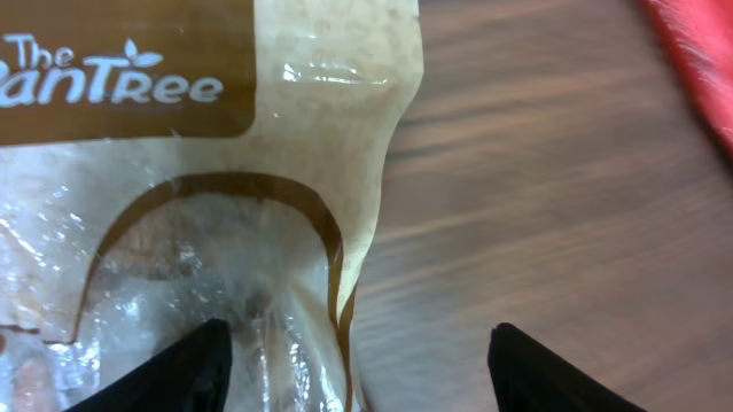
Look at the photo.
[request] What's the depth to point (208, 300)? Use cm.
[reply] Point (208, 300) sits about 11 centimeters away.
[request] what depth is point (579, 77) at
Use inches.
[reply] 5 inches or so.
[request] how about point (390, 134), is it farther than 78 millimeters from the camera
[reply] yes
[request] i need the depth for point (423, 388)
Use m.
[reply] Approximately 0.15 meters.
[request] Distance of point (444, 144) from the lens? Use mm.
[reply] Maybe 123 millimeters.
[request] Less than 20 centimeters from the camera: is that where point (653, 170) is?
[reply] yes
